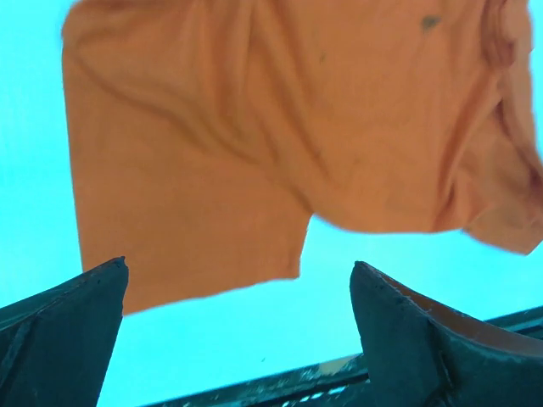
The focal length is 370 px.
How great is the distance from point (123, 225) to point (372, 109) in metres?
0.212

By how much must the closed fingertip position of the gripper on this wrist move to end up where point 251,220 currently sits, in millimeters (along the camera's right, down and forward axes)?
(-2, -12, 133)

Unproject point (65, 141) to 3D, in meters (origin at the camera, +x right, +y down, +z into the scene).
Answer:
(-0.127, -0.038, 0.219)

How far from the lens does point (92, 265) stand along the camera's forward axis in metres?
0.242

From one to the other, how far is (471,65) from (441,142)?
7.2 cm

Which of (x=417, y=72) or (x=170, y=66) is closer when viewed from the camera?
(x=170, y=66)

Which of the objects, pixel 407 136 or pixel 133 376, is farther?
pixel 407 136

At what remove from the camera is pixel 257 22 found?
0.248 metres

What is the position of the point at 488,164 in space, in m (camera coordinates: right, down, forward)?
(0.214, -0.039, 0.366)

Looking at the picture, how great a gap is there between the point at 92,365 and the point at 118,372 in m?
0.182

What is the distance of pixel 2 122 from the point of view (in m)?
0.204

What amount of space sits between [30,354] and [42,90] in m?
0.182

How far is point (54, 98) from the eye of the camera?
0.695 feet

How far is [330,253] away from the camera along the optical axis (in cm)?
31.8

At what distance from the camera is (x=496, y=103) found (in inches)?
13.86

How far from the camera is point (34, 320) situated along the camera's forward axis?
0.269ft

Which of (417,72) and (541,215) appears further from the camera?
(541,215)

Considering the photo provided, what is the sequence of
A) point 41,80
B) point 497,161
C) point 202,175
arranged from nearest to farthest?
point 41,80, point 202,175, point 497,161

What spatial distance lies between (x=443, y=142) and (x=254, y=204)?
0.621 feet

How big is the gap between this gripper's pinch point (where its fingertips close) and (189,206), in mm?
122

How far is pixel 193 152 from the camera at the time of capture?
9.90 inches

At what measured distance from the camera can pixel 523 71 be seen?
0.359 m

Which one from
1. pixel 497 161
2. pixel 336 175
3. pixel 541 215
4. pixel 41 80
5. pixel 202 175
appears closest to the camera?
pixel 41 80

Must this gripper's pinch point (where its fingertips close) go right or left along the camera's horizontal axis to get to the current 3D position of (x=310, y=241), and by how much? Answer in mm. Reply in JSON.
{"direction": "right", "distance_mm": 46}

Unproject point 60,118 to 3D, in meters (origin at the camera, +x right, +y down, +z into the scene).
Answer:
(-0.128, -0.052, 0.215)

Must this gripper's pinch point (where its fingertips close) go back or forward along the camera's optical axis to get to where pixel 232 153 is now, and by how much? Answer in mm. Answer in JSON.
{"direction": "forward", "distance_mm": 115}

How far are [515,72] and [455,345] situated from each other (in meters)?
0.377
